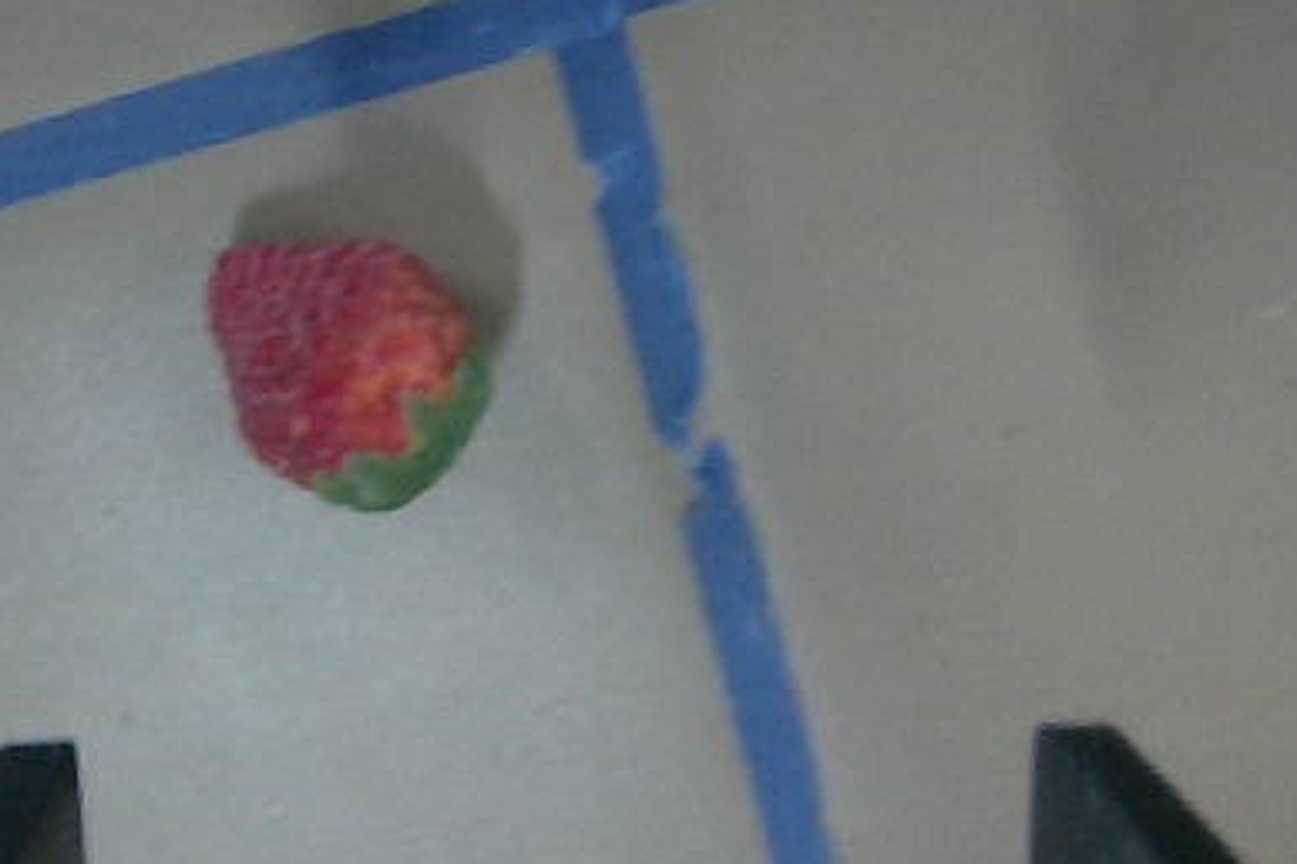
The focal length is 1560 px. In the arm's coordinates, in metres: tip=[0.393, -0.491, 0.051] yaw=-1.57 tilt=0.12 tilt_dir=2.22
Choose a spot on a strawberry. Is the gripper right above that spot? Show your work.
Strawberry: pixel (361, 381)
Going straight down, the gripper lands at: (557, 553)
Offset right in the picture: about -0.022 m
Offset up in the picture: about 0.033 m
Picture right, in the arm's axes = (cos(yaw), sin(yaw)) = (cos(-1.57), sin(-1.57)) = (0.001, -1.000)
Picture up, in the arm's axes = (-sin(yaw), cos(yaw)) = (1.000, 0.001)
Move = offset right * picture right + offset up * picture up = -0.022 * (0.001, -1.000) + 0.033 * (1.000, 0.001) = (0.033, 0.022) m
Goal = tip + move = (0.393, -0.491) + (0.033, 0.022) = (0.426, -0.469) m
Length of the move = sqrt(0.033^2 + 0.022^2) = 0.040 m
Lined up (within 0.02 m)? 0.040 >= 0.02, so no
